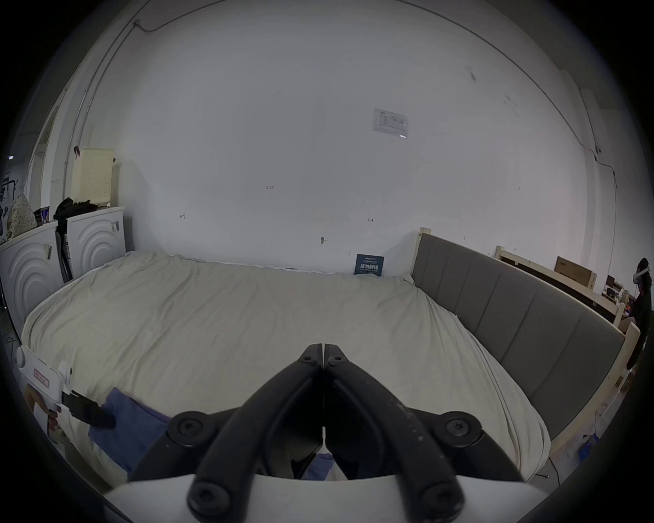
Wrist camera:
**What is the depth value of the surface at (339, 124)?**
About 946 mm.

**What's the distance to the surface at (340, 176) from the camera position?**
Roughly 1044 mm.

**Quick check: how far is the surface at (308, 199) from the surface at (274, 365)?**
Roughly 899 mm in a straight line.

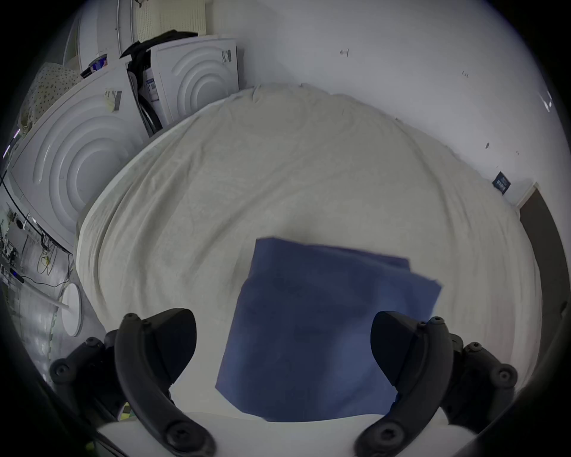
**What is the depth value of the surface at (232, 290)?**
About 184 mm.

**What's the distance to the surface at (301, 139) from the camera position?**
Roughly 345 mm.

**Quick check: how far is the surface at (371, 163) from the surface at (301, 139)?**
Roughly 161 mm in a straight line.

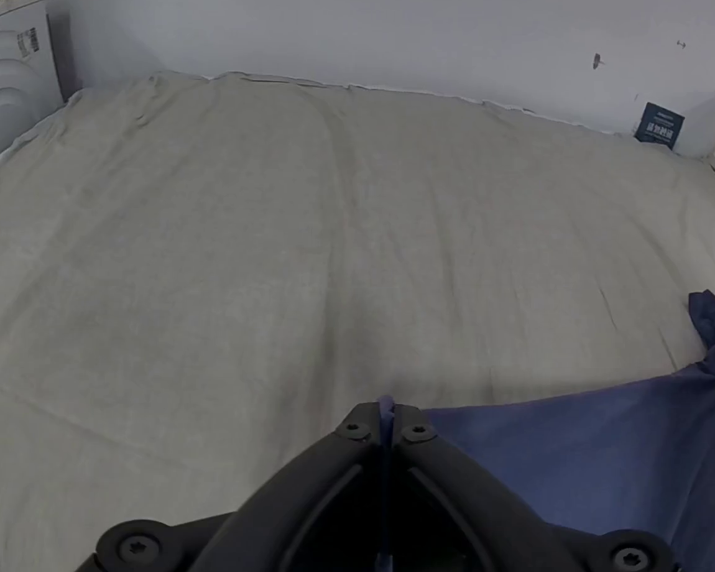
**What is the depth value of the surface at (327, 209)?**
About 377 mm.

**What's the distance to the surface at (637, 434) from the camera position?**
Roughly 206 mm.

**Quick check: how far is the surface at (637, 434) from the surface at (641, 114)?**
Roughly 1025 mm in a straight line.

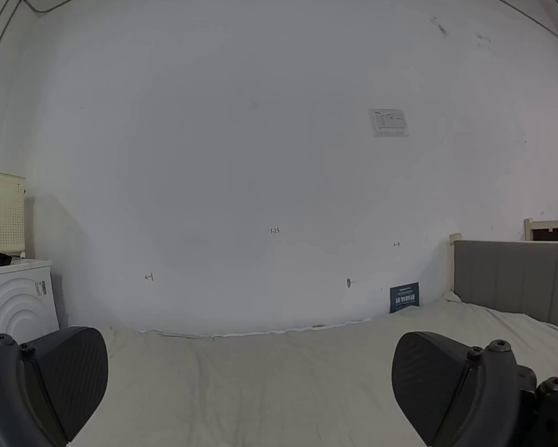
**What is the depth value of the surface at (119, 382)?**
About 583 mm.

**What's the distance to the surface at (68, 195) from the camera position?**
Roughly 1121 mm.

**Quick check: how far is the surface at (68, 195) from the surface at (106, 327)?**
Roughly 782 mm in a straight line.

